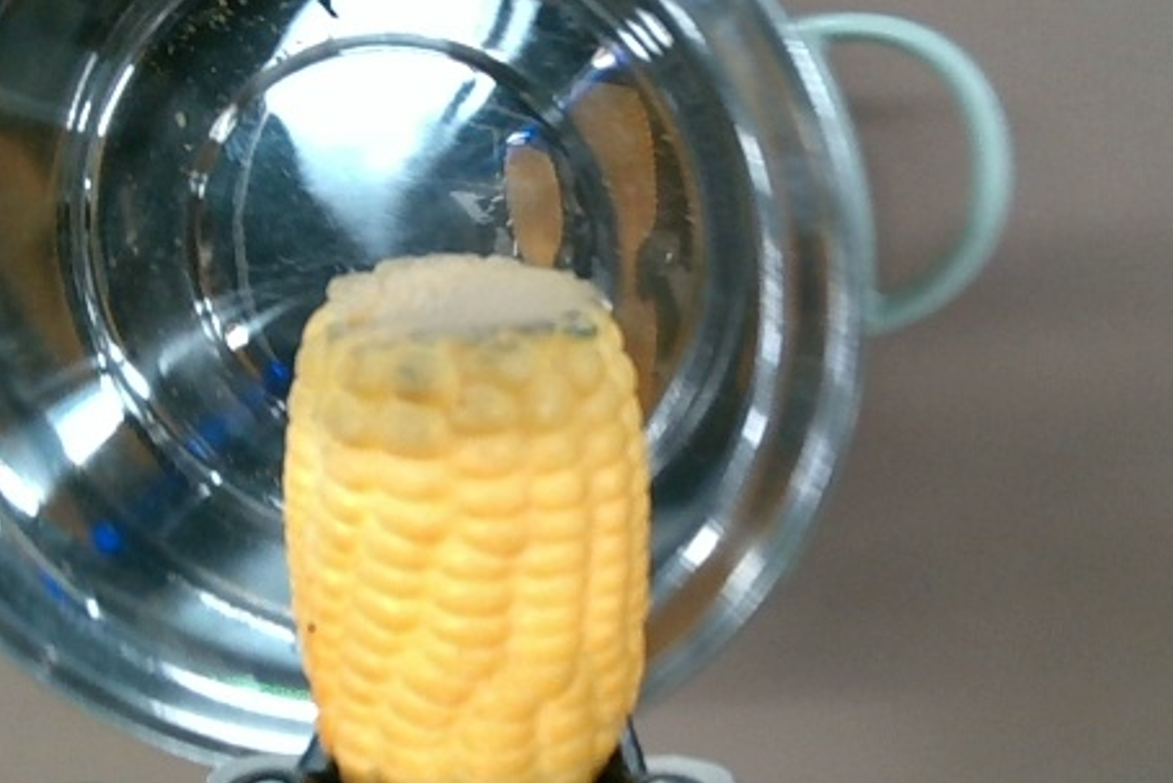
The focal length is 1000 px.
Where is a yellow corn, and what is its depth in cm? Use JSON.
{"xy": [466, 466], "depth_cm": 10.4}
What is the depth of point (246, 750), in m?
0.24
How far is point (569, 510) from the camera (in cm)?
10.9
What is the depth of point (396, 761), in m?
0.12
